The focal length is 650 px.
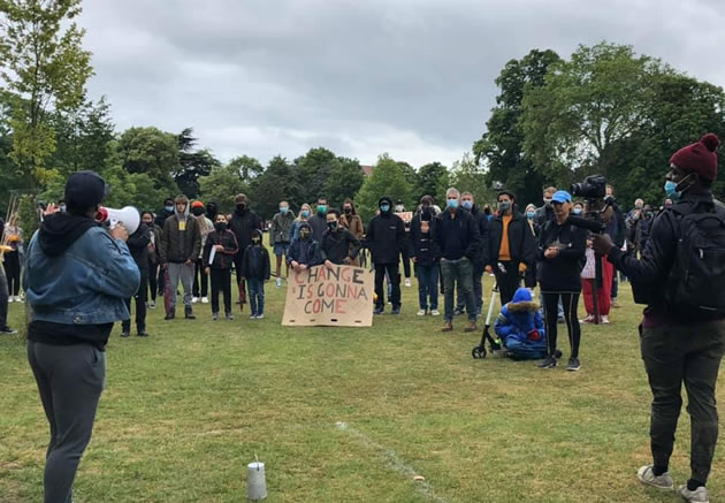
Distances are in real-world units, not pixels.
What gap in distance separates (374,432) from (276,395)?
164cm

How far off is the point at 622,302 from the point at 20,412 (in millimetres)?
12628

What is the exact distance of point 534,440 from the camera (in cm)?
550

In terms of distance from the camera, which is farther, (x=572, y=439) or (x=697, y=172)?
(x=572, y=439)

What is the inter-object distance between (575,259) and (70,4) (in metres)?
9.34

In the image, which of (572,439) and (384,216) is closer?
(572,439)

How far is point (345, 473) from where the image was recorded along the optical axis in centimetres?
477

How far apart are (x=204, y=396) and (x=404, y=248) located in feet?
24.5

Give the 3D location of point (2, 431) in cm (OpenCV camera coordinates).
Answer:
(-321, 160, 581)

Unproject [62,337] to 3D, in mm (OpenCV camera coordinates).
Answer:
(-1638, 472, 3553)

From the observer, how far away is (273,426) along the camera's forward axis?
233 inches

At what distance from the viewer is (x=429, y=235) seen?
40.8ft

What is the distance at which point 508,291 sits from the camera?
10.7 metres

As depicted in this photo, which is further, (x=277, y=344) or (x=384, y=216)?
(x=384, y=216)

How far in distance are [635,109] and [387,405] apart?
52.8 m

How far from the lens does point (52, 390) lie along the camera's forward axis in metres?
3.64

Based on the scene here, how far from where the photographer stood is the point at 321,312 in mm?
12188

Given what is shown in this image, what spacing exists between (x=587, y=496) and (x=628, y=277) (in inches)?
59.5

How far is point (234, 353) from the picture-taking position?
9250mm

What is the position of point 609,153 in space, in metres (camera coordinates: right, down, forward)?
(20.26, -8.03, 53.38)

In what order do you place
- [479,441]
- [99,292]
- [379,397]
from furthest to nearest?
[379,397]
[479,441]
[99,292]

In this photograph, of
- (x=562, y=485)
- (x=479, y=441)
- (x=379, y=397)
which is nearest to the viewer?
(x=562, y=485)

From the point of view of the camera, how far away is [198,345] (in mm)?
9859
